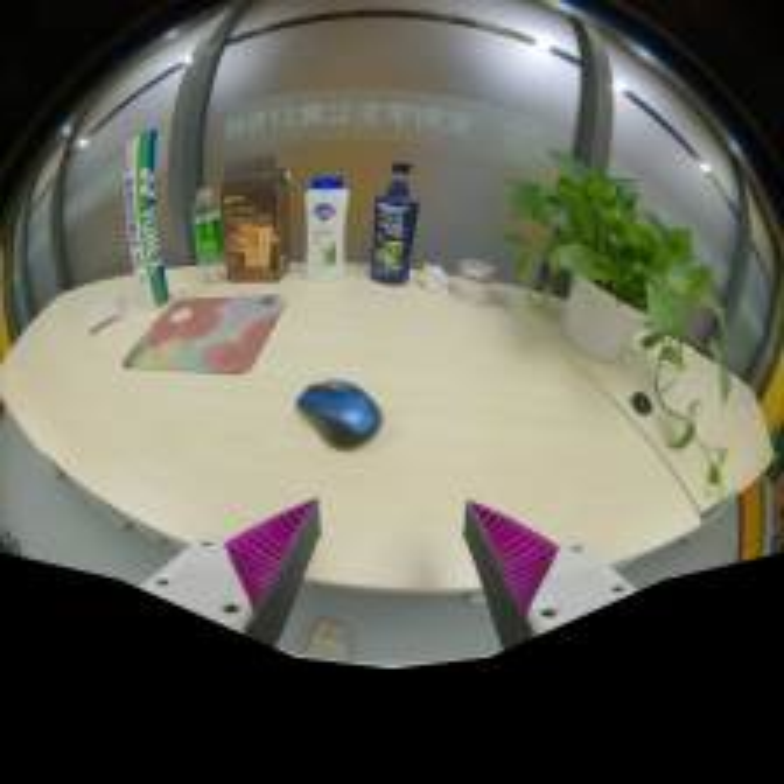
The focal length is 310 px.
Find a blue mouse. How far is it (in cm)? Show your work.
Pixel: (341, 414)
Endpoints: (322, 429), (362, 390)
Size in pixels = √((362 − 322)² + (429 − 390)²) = 56 px
True size ≈ 5.4 cm
Distance = focal length × true size ÷ size in pixels = 310 × 5.4 ÷ 56 = 29.9 cm
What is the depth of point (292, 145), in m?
0.51
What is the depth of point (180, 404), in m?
0.30
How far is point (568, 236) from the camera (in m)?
0.35
